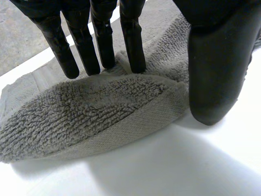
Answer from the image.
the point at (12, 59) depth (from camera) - 51.5 cm
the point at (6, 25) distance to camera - 48.0 cm
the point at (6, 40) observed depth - 49.2 cm
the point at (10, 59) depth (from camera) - 51.0 cm
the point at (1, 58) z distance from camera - 49.7 cm
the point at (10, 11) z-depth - 47.4 cm
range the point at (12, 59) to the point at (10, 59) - 0.6 cm
